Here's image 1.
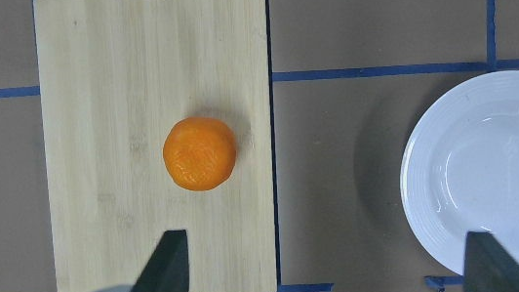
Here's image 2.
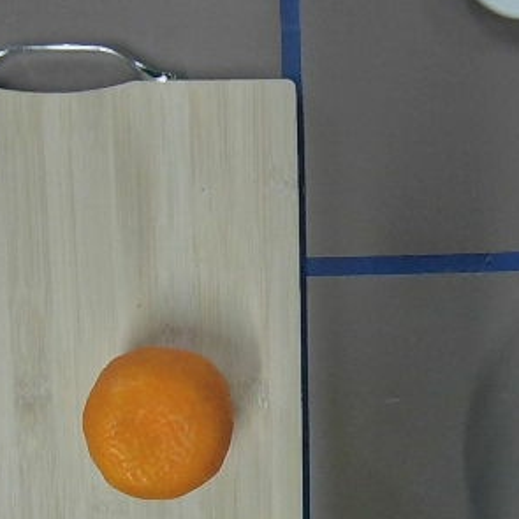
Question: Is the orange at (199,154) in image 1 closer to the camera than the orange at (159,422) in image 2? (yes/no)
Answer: no

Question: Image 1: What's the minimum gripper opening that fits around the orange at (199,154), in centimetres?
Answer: about 6.9 cm

